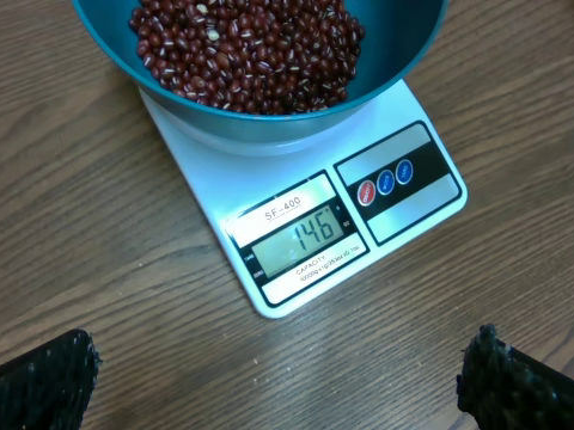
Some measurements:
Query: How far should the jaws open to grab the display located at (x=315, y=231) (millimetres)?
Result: 21
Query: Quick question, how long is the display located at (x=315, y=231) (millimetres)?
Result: 51
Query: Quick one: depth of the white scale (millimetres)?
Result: 228
